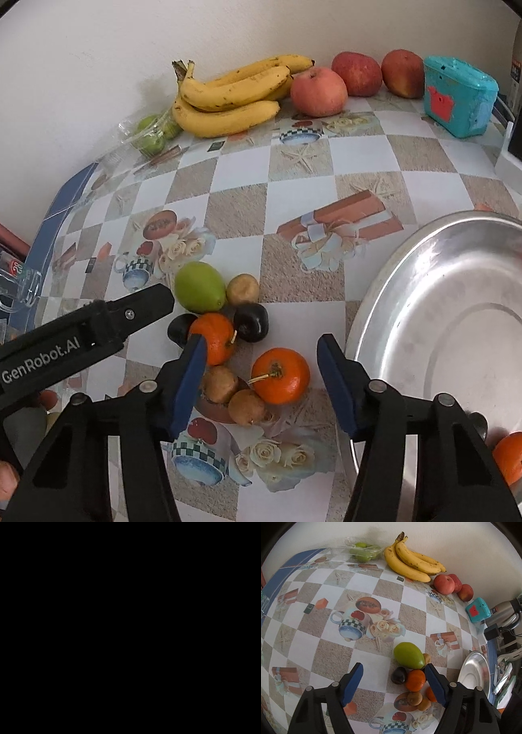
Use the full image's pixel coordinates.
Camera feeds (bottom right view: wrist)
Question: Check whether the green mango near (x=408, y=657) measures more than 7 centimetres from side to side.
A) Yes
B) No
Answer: B) No

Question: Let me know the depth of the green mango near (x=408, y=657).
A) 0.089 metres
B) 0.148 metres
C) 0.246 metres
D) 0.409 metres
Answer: B) 0.148 metres

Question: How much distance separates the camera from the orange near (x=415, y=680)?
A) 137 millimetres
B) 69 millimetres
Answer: A) 137 millimetres

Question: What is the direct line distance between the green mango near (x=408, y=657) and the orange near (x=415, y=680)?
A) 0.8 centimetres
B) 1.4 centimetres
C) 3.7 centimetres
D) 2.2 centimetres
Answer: C) 3.7 centimetres

